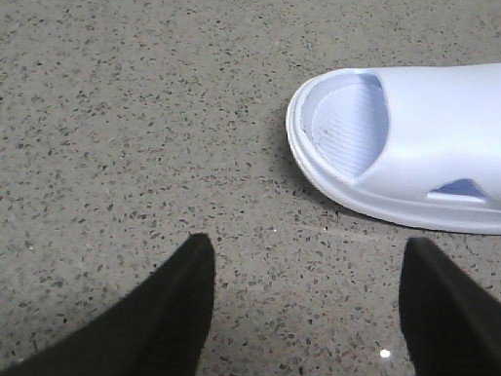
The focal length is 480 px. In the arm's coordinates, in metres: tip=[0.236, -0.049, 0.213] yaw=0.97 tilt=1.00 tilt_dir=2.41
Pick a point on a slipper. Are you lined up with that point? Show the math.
Slipper: pixel (451, 149)
Spot straight below the gripper: (247, 358)
Offset right in the picture ≈ 0.083 m
Offset up in the picture ≈ 0.088 m
Picture right, in the arm's axes = (cos(yaw), sin(yaw)) = (cos(0.97), sin(0.97)) = (0.565, 0.825)
Picture up, in the arm's axes = (-sin(yaw), cos(yaw)) = (-0.825, 0.565)
Move = offset right × picture right + offset up × picture up = 0.083 × (0.565, 0.825) + 0.088 × (-0.825, 0.565) = (-0.026, 0.118) m
Target = tip + move = (0.236, -0.049) + (-0.026, 0.118) = (0.210, 0.069) m
Length of the move = √((-0.026)² + 0.118²) = 0.121 m
Lined up (within 0.02 m)? 0.121 ≥ 0.02, so no
